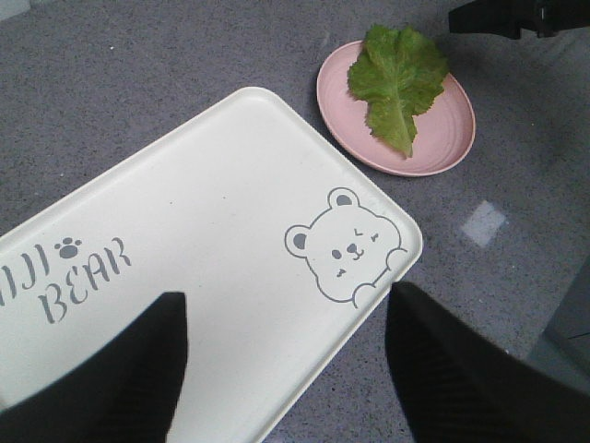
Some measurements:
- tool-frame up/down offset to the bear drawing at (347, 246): 14.2 cm down.
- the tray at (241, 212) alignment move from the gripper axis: 3.8 cm to the left, 10.7 cm down.
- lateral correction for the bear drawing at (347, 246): Right.
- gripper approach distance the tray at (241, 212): 31.9 cm.
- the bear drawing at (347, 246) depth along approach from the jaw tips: 31.2 cm.
